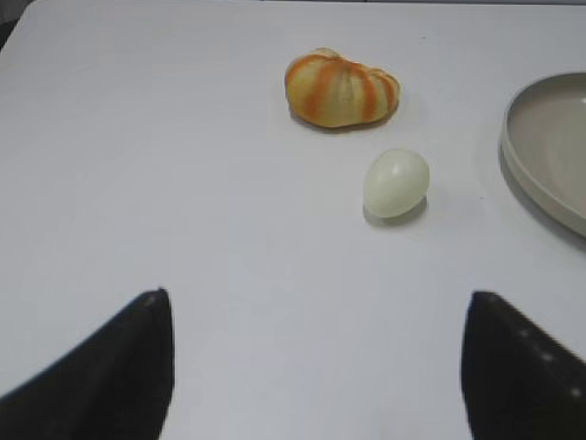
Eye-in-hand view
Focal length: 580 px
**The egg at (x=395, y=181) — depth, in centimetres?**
It's 43.6 cm away.

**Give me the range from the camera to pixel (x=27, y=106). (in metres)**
Approximately 0.540 m.

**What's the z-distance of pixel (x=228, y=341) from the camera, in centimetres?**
Roughly 38.8 cm from the viewpoint.

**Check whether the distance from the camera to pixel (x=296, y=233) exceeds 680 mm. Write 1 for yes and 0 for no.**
0

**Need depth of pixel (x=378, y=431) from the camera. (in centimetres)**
35.2 cm, roughly.

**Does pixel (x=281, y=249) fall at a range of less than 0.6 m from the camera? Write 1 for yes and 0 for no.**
1

